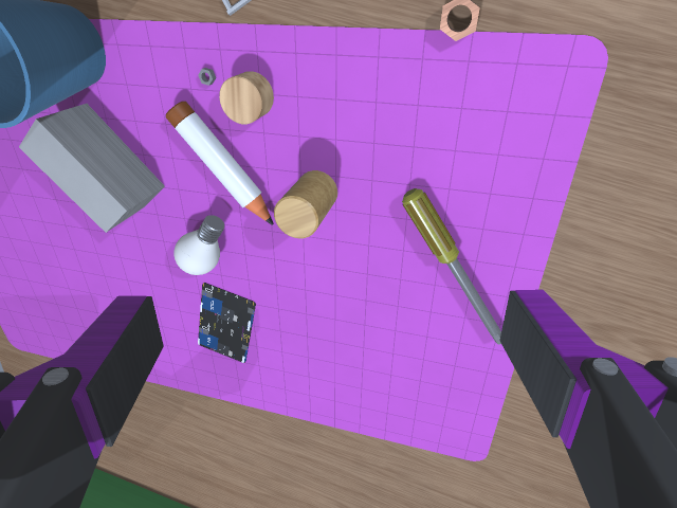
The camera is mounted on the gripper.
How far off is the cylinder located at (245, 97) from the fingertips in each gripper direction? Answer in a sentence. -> The cylinder located at (245, 97) is 54 millimeters to the left, 34 millimeters up and 194 millimeters forward.
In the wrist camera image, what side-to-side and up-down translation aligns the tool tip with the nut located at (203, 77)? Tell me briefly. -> 86 millimeters to the left and 43 millimeters up, roughly.
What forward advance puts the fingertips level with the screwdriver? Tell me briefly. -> 166 millimeters or so.
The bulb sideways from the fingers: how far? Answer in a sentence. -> I'd say 103 millimeters to the left.
